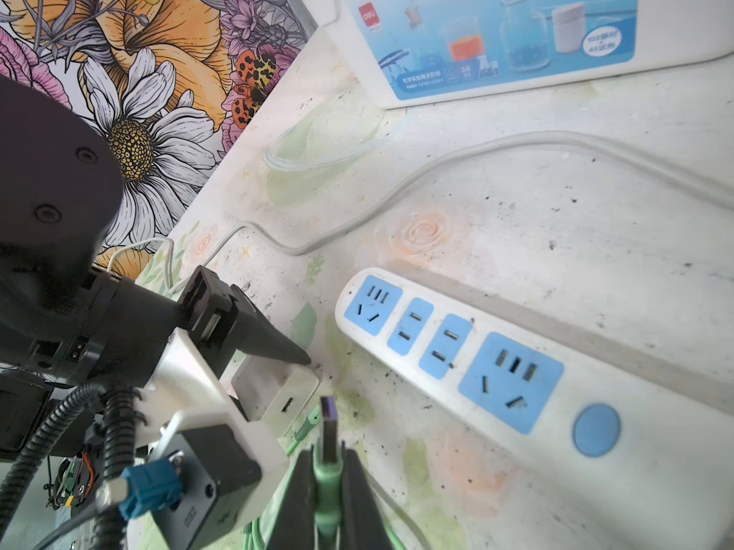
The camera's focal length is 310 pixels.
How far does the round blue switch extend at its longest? Lengthwise, the round blue switch comes in at around 2.1 cm.
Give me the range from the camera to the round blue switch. The depth of the round blue switch is 12.3 cm.
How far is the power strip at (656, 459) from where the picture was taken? Judging by eye, the power strip at (656, 459) is 11.1 cm from the camera.
